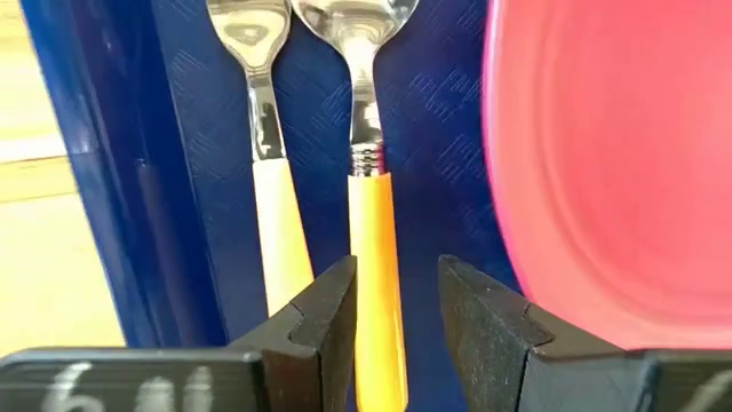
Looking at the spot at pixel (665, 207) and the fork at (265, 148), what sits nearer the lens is the fork at (265, 148).
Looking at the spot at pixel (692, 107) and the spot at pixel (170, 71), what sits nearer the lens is the spot at pixel (170, 71).
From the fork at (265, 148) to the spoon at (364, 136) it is 3.1 centimeters.
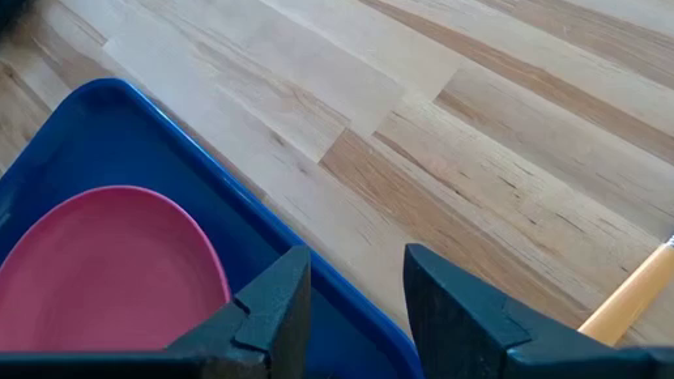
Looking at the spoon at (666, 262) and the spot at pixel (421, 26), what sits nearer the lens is the spoon at (666, 262).
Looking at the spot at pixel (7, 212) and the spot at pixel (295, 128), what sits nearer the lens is the spot at pixel (295, 128).
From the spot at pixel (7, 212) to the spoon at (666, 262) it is 56.1 centimeters.
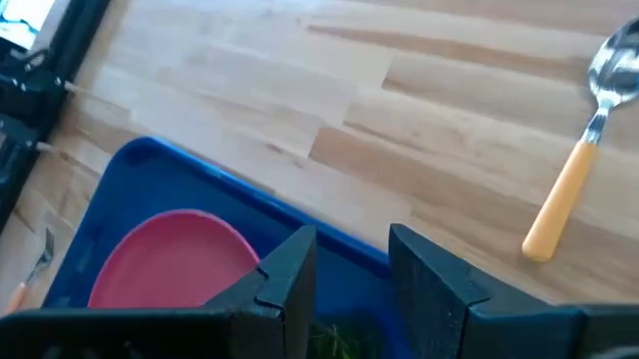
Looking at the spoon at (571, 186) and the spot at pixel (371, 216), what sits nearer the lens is the spoon at (571, 186).
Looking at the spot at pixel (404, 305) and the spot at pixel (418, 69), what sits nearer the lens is the spot at pixel (404, 305).
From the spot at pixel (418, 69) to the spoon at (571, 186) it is 16.3 centimeters.
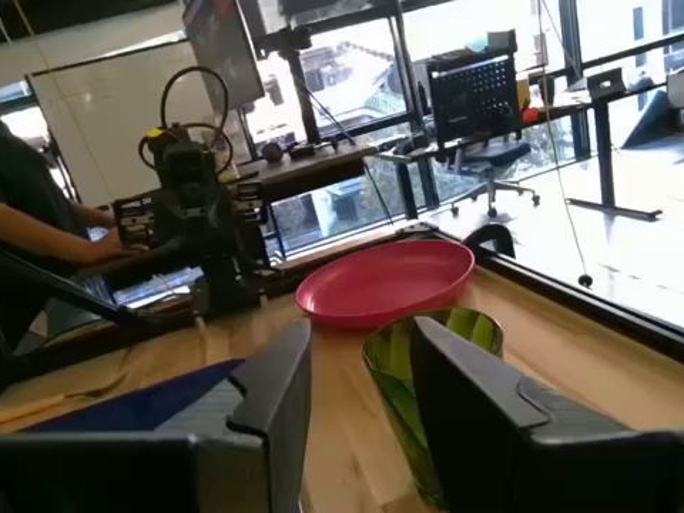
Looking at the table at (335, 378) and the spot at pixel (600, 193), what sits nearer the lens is the table at (335, 378).
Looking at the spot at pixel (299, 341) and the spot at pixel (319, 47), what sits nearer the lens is the spot at pixel (299, 341).
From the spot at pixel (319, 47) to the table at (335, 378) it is 324.7 centimeters.
